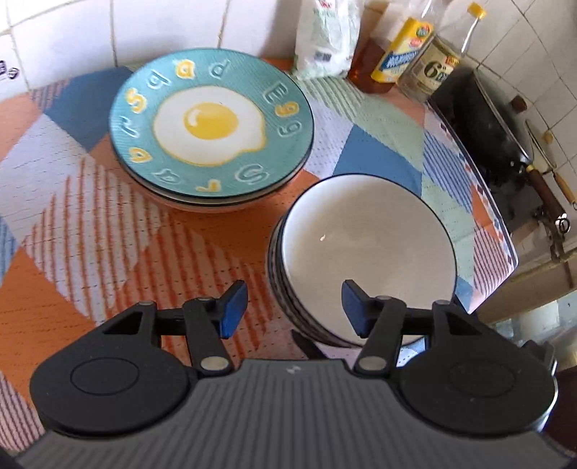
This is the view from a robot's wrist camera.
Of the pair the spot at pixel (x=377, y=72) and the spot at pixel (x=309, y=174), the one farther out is the spot at pixel (x=377, y=72).
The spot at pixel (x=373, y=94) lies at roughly 0.410m from the camera.
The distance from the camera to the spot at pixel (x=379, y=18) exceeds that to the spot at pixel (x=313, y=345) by 0.103m.
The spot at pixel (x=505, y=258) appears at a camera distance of 0.381m.
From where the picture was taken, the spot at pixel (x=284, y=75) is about 0.275m away.
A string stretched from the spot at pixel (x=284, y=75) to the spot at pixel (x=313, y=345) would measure 0.284m.
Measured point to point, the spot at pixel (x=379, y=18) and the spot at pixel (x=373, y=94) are 0.140m apart.
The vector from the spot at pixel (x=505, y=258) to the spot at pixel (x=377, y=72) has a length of 0.402m.
